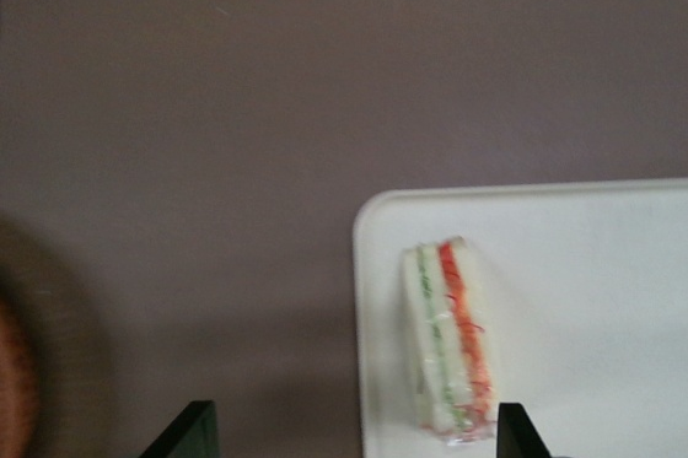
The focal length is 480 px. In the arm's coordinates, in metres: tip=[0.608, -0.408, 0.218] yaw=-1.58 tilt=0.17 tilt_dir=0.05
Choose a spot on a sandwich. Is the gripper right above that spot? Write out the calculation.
Sandwich: at (452, 335)
Spot straight below the gripper: (382, 324)
Offset right in the image ≈ 0.048 m
Offset up in the image ≈ 0.000 m
Image right, in the arm's axes = (cos(yaw), sin(yaw)) = (cos(-1.58), sin(-1.58)) = (-0.009, -1.000)
Image up, in the arm's axes = (-sin(yaw), cos(yaw)) = (1.000, -0.009)
Move = offset right × image right + offset up × image up = 0.048 × (-0.009, -1.000) + 0.000 × (1.000, -0.009) = (0.000, -0.048) m
Target = tip + move = (0.608, -0.408) + (0.000, -0.048) = (0.608, -0.456) m
Distance to move = √(0.000² + (-0.048)²) = 0.048 m
Lined up (within 0.02 m)? 0.048 ≥ 0.02, so no
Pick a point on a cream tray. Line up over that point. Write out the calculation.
Cream tray: at (639, 323)
Spot straight below the gripper: (382, 324)
Offset right in the image ≈ 0.201 m
Offset up in the image ≈ -0.003 m
Image right, in the arm's axes = (cos(yaw), sin(yaw)) = (cos(-1.58), sin(-1.58)) = (-0.009, -1.000)
Image up, in the arm's axes = (-sin(yaw), cos(yaw)) = (1.000, -0.009)
Move = offset right × image right + offset up × image up = 0.201 × (-0.009, -1.000) + (-0.003) × (1.000, -0.009) = (-0.005, -0.201) m
Target = tip + move = (0.608, -0.408) + (-0.005, -0.201) = (0.603, -0.609) m
Distance to move = √((-0.005)² + (-0.201)²) = 0.201 m
Already lined up (within 0.02 m)? 0.201 ≥ 0.02, so no
